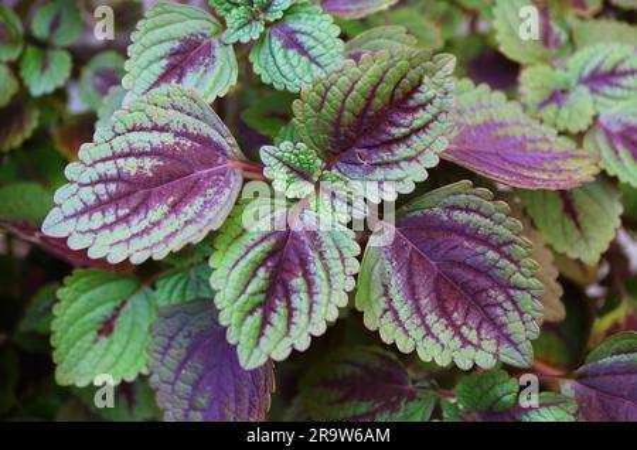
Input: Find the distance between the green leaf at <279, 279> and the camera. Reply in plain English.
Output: The camera depth at the green leaf at <279, 279> is 43.1 centimetres.
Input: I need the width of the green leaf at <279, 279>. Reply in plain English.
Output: The width across the green leaf at <279, 279> works out to 4.8 centimetres.
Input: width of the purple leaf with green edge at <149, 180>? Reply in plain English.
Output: The estimated width of the purple leaf with green edge at <149, 180> is 5.0 centimetres.
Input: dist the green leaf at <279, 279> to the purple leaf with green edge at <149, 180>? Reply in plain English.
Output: Going straight from the green leaf at <279, 279> to the purple leaf with green edge at <149, 180> covers 5.6 centimetres.
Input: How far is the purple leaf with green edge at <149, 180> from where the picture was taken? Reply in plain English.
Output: The purple leaf with green edge at <149, 180> appears at a camera distance of 43.7 centimetres.
